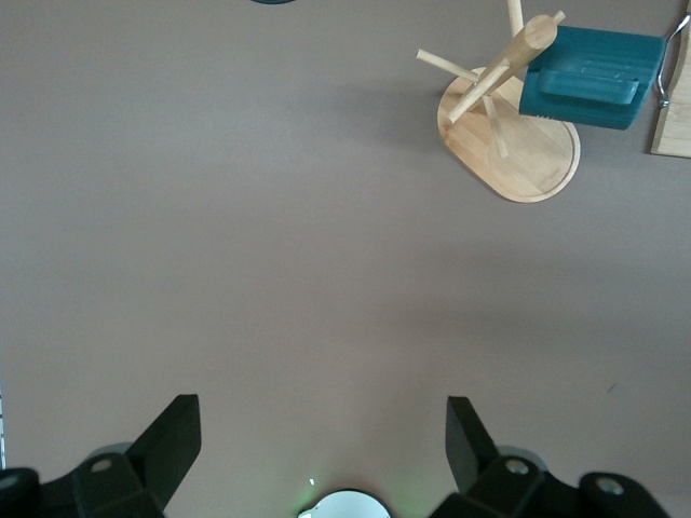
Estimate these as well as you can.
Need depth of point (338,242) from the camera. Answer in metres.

Approximately 0.650 metres

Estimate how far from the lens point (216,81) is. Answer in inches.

Approximately 24.4 inches

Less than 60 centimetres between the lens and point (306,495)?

No

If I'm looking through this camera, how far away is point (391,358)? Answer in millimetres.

Approximately 678 millimetres

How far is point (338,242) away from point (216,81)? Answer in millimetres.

Approximately 301 millimetres

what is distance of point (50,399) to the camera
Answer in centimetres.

Approximately 74.2 centimetres

